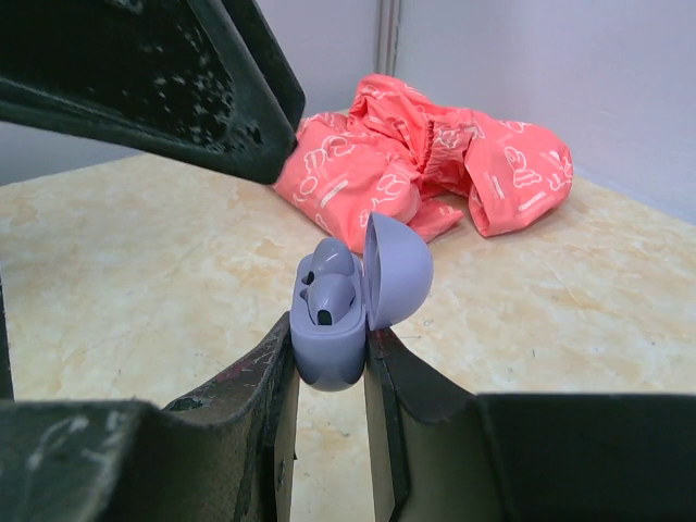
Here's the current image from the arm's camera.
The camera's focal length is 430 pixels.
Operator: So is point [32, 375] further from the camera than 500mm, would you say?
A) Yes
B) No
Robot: B
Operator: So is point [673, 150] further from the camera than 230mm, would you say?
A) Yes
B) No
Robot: A
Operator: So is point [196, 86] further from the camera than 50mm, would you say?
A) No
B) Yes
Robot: B
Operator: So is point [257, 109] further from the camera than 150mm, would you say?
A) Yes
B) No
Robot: B
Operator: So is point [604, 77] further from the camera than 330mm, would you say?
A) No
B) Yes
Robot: B
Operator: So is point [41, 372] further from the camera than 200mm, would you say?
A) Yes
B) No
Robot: A
